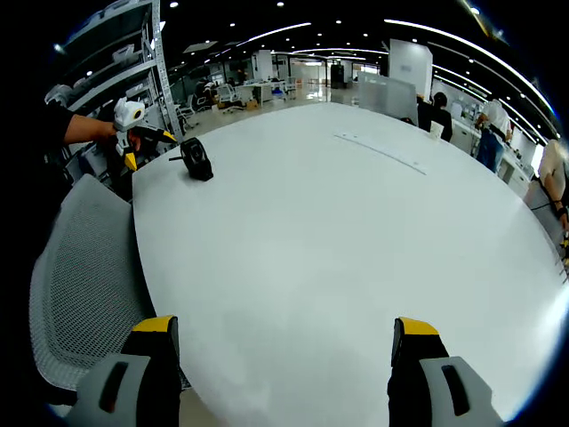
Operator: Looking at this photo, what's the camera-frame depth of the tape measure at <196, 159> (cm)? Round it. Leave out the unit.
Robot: 35
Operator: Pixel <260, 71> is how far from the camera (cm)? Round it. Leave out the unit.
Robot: 421
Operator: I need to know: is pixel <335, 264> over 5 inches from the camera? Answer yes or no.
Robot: yes
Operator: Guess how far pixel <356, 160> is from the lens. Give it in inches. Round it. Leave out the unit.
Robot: 15
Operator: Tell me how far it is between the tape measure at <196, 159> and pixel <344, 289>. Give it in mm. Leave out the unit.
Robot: 371
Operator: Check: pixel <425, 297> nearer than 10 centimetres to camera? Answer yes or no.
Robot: no
